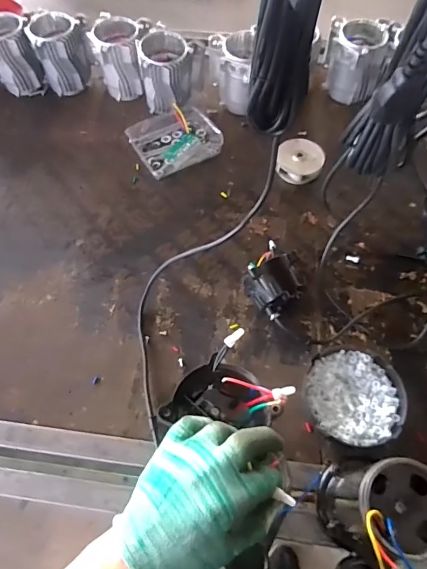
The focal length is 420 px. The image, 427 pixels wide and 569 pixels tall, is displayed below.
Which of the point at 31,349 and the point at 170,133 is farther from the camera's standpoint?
the point at 170,133

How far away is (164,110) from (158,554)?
837 millimetres

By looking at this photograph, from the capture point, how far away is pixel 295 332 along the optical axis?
69.3 cm

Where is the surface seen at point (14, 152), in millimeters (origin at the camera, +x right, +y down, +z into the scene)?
(-433, -287, 904)

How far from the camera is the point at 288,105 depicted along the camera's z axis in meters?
0.417

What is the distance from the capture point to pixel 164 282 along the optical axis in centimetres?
74.1

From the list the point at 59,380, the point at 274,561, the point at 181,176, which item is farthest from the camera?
the point at 274,561

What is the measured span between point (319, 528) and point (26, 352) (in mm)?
520

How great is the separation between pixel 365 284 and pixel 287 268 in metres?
0.178

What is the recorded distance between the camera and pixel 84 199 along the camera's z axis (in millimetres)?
825

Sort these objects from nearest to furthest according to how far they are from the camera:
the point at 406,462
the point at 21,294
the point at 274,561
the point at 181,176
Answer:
the point at 406,462, the point at 21,294, the point at 181,176, the point at 274,561

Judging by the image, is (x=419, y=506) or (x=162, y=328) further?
(x=162, y=328)

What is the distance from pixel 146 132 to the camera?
89.1 centimetres

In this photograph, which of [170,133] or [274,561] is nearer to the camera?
[170,133]

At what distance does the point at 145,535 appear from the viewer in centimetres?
32.0

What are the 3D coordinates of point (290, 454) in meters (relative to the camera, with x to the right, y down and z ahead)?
(0.114, 0.252, 0.616)

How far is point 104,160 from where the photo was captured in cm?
87.8

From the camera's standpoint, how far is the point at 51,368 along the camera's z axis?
0.684 meters

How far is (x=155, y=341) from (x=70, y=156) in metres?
0.468

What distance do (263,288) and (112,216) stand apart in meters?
0.342

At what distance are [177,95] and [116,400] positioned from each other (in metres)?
0.635

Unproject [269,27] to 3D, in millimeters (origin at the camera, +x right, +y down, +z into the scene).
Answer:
(45, -207, 335)

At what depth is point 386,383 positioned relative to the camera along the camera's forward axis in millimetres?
621
